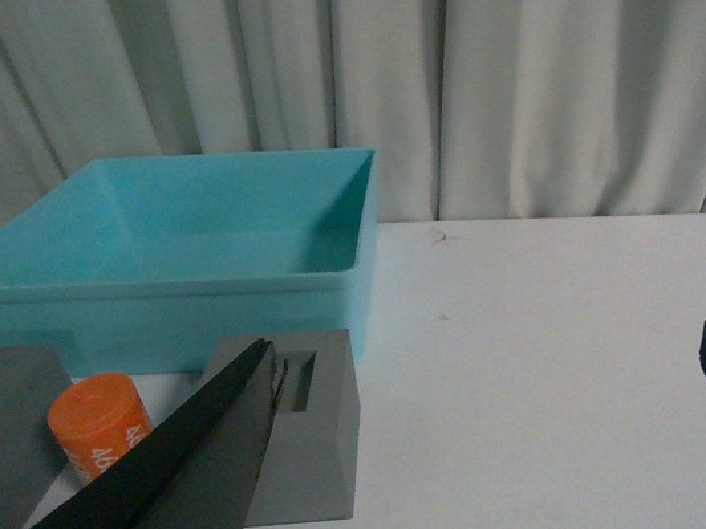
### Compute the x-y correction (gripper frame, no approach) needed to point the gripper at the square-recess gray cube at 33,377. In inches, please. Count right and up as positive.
(-10, -7)

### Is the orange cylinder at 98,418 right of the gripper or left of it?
left

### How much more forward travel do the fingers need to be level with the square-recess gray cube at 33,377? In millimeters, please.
163

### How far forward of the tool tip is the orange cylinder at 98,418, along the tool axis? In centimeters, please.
13

